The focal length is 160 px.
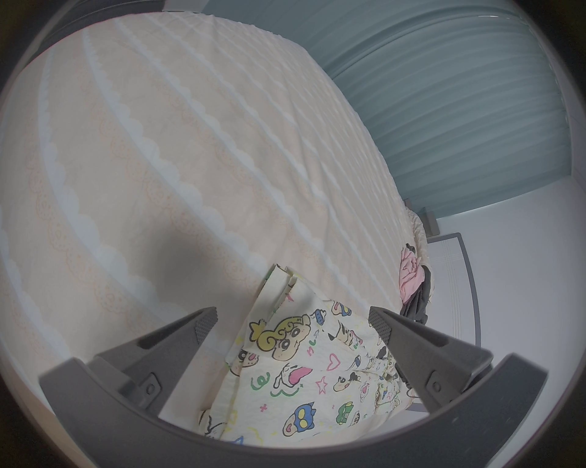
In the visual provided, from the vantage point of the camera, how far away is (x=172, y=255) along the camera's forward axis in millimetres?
99

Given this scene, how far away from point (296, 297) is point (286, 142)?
21.8 cm

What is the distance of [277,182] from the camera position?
0.19m

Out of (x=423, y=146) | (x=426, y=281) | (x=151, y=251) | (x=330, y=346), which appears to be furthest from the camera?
(x=423, y=146)

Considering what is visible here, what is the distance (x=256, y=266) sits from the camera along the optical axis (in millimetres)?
147

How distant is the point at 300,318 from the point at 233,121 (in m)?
0.23

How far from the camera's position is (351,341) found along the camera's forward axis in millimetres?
175

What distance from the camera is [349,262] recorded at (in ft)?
0.88

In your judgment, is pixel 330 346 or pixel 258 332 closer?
pixel 258 332

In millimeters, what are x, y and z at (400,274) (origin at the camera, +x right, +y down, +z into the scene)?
(411, 155, 525)

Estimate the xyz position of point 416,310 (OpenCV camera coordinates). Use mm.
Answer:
(471, 291, 468)

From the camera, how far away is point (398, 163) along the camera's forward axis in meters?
1.19

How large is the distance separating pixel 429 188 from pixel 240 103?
1825 mm

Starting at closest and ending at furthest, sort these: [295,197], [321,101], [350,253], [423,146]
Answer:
1. [295,197]
2. [350,253]
3. [321,101]
4. [423,146]

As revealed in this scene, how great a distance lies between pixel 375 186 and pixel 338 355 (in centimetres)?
56.1

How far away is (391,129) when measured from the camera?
101.4cm

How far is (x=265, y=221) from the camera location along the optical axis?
0.17 m

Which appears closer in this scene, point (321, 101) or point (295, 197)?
point (295, 197)

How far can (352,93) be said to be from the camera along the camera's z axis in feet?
3.08

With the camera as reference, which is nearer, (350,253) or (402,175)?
(350,253)

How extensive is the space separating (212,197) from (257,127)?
13.0cm

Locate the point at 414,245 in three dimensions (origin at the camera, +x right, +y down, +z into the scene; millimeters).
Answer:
(877, 87, 969)

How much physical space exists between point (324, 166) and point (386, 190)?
0.57 metres
